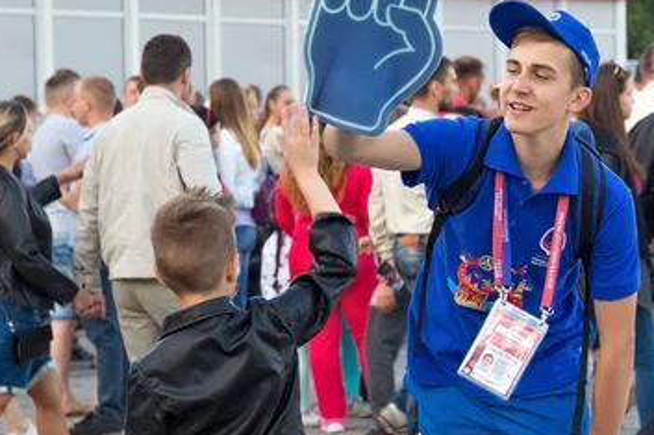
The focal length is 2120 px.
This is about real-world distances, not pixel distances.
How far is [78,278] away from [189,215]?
198 inches

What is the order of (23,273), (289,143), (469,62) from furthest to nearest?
(469,62), (23,273), (289,143)

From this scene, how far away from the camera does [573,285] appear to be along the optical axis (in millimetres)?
5141

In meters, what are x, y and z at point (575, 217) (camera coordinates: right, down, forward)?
(0.59, 0.00, 5.03)

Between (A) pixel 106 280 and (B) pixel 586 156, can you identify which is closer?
(B) pixel 586 156

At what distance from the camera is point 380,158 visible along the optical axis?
4.77 m

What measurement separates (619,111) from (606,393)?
4.77 meters

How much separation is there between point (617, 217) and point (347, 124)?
85cm

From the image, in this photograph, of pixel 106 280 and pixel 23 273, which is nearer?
pixel 23 273

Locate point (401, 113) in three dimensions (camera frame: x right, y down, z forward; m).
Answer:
(0.38, -0.53, 10.76)

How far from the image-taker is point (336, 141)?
468cm

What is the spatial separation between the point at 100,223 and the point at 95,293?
0.34 metres

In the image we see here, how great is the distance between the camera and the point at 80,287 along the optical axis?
31.4 feet

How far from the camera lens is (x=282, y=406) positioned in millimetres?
4919

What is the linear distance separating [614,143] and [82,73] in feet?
53.6

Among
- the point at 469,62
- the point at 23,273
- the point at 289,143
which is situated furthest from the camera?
the point at 469,62

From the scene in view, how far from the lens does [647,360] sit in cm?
1012

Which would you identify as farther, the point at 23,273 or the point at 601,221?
the point at 23,273

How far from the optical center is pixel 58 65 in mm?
25040

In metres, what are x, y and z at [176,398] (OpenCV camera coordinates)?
(-0.34, 0.41, 4.75)

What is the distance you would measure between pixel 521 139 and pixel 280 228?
22.8 ft

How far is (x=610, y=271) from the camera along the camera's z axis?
16.5ft

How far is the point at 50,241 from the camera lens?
9.17m
